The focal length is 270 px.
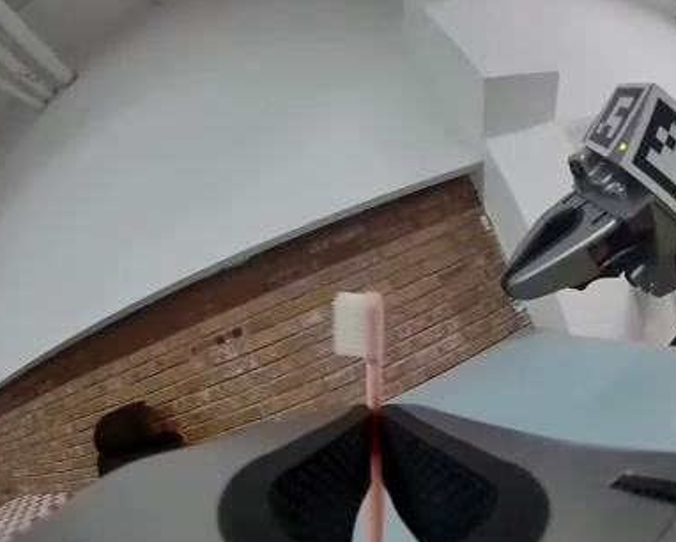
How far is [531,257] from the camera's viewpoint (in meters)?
0.192

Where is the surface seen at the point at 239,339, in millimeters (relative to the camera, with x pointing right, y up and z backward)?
(-345, -237, -894)

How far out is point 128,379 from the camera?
2.833 ft

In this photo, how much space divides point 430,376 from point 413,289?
1.051 ft

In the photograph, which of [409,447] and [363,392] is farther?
[363,392]

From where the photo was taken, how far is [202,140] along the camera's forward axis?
83.3 cm

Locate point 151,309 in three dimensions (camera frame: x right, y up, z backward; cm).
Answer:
(-70.7, -14.0, -89.8)

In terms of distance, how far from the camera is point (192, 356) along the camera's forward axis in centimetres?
88.3

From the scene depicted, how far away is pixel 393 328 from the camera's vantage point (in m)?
0.902

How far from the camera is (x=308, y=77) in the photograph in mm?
866

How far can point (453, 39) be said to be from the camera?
65.9 centimetres

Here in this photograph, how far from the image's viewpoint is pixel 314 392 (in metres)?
0.876

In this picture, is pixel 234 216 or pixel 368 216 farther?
pixel 368 216

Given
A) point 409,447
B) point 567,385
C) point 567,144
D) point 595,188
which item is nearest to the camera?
point 409,447

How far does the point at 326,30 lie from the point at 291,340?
124.5cm

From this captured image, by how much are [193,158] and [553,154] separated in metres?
1.291

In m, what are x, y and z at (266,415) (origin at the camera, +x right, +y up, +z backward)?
(-0.258, -0.510, -0.864)

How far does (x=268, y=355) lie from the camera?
890 millimetres

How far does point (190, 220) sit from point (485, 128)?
1.015m

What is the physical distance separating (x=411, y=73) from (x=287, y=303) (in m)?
0.988

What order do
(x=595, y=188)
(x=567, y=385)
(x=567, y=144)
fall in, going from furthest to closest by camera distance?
(x=567, y=144) → (x=567, y=385) → (x=595, y=188)

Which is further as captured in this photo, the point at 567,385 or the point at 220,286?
the point at 220,286

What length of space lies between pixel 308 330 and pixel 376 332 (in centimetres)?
82.8
